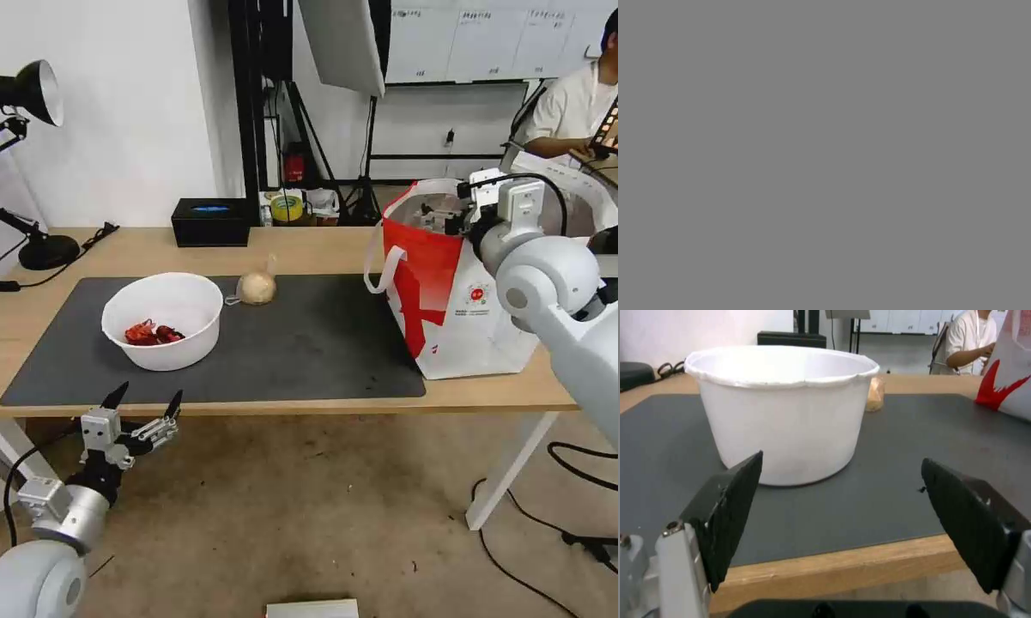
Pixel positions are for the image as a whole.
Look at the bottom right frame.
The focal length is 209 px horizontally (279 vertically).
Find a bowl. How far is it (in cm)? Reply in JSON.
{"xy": [782, 408], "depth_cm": 19.3}
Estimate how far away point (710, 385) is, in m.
0.19
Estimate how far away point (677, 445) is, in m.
0.29
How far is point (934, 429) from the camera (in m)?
0.39
